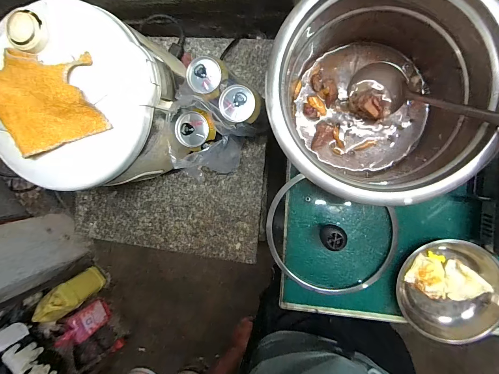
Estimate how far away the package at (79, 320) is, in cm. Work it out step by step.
Opposite edges: (54, 345), (108, 306)
Actual span: about 33.4 cm
Apparent span = sqrt((108 - 54)^2 + (345 - 306)^2) = 67 px
Focal length: about 270 px
Depth = focal length * actual span / apparent span = 270 * 33.4 / 67 = 134.6 cm
